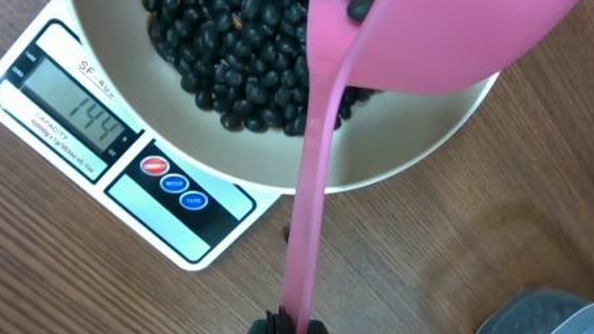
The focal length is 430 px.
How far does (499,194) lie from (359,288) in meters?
0.119

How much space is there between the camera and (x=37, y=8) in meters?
0.223

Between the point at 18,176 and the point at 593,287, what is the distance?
1.356 ft

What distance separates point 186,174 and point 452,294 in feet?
0.688

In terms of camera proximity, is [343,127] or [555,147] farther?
[555,147]

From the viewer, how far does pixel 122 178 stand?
231 millimetres

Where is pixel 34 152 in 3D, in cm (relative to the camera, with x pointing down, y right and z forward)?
(-0.8, -14.8, 23.6)

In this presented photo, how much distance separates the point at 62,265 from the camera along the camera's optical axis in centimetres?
25.1

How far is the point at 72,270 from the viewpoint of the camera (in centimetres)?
25.3

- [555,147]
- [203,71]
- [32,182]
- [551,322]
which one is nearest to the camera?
[203,71]

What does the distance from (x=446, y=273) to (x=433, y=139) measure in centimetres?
16.6

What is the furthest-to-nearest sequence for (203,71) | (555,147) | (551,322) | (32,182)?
(555,147) > (551,322) > (32,182) > (203,71)

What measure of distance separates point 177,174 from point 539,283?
0.918 ft

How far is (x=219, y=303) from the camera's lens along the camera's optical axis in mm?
275

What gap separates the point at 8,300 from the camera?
24.9cm

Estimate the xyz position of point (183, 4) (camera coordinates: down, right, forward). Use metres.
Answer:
(-0.073, -0.051, 0.192)

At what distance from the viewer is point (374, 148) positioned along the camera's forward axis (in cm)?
18.8

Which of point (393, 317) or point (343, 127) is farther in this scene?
point (393, 317)

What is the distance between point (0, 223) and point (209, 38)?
168 mm

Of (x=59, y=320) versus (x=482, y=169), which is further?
(x=482, y=169)

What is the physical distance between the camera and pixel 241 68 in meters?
0.197

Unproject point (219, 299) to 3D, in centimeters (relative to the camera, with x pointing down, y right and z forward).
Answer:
(8.7, -5.1, 27.5)

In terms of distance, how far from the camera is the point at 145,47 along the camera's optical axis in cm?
18.5
